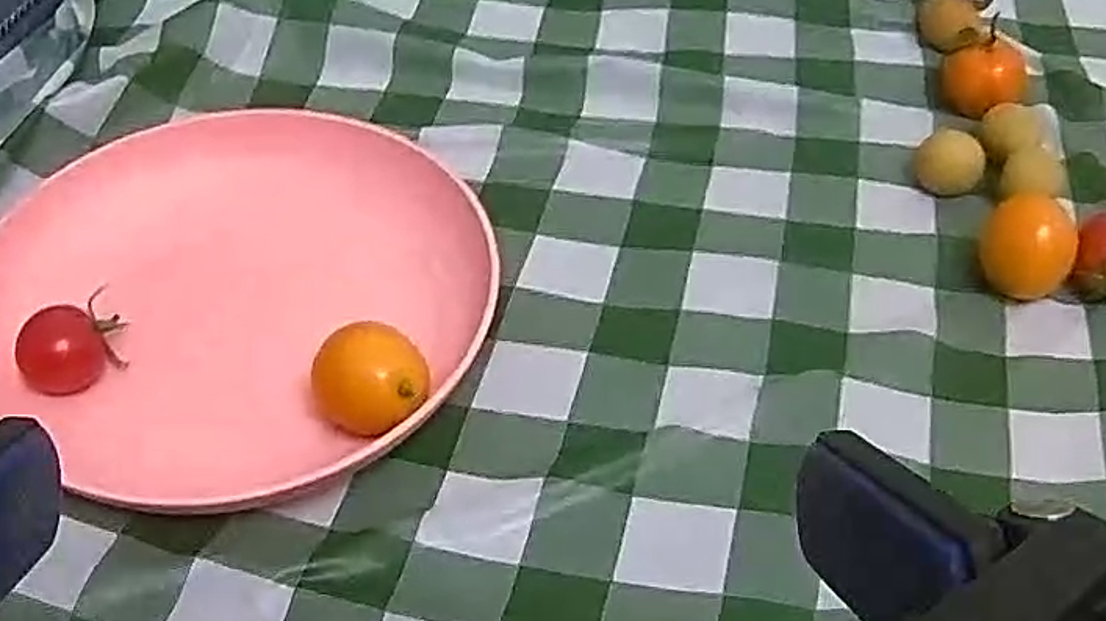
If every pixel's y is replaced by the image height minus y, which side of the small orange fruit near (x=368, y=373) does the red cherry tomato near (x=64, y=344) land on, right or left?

left

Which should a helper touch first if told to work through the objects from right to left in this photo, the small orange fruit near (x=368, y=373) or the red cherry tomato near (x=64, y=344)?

the small orange fruit

